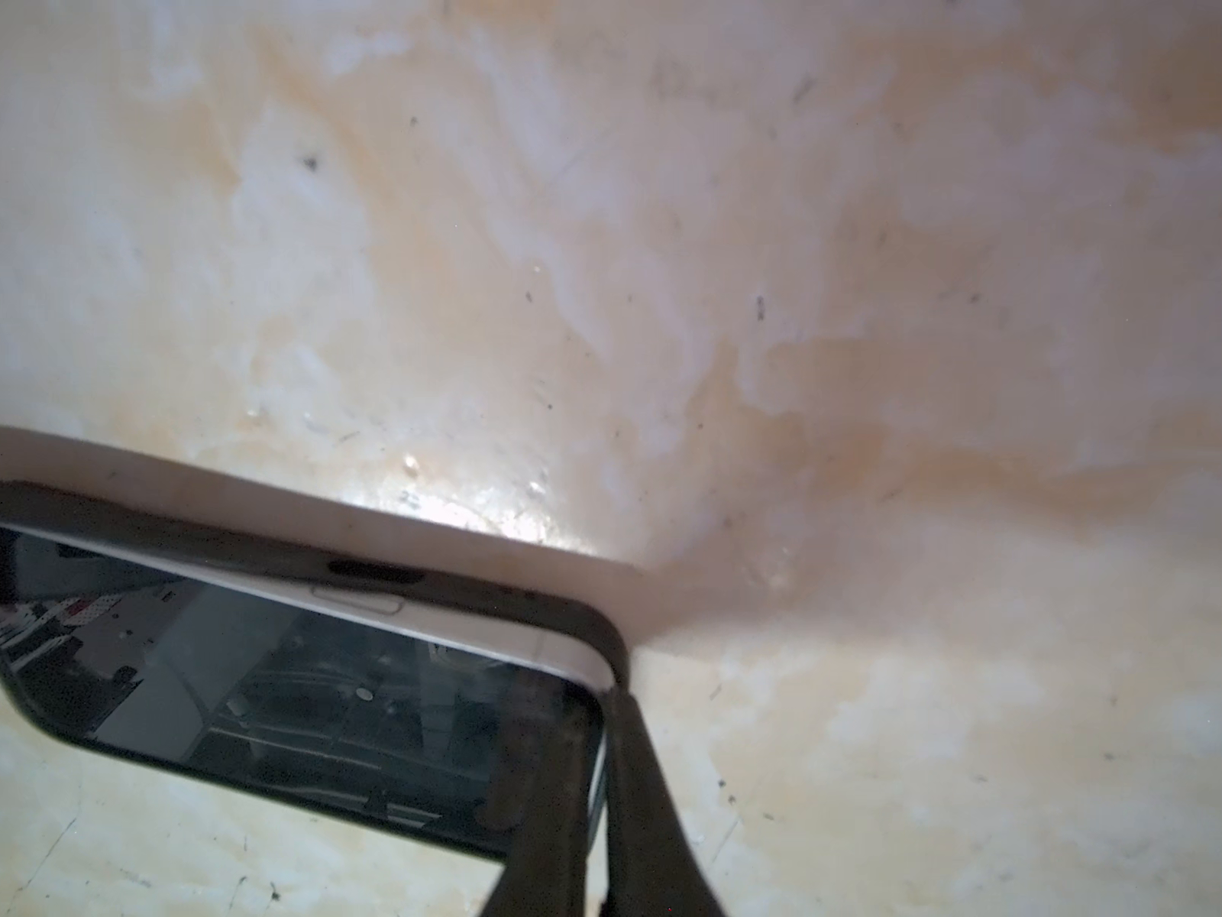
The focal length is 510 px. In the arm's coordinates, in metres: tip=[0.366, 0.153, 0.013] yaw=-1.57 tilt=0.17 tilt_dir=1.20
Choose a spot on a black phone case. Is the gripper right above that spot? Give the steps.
Black phone case: pixel (210, 537)
Spot straight below the gripper: (600, 675)
Error right in the image ~ -0.079 m
Error up in the image ~ 0.028 m
Image right, in the arm's axes = (cos(yaw), sin(yaw)) = (cos(-1.57), sin(-1.57)) = (0.001, -1.000)
Image up, in the arm's axes = (-sin(yaw), cos(yaw)) = (1.000, 0.001)
Move = error right * image right + error up * image up = -0.079 * (0.001, -1.000) + 0.028 * (1.000, 0.001) = (0.028, 0.079) m
Target = tip + move = (0.366, 0.153) + (0.028, 0.079) = (0.394, 0.232) m
Length of the move = sqrt(0.028**2 + 0.079**2) = 0.084 m
Lined up (within 0.02 m)? 0.084 >= 0.02, so no
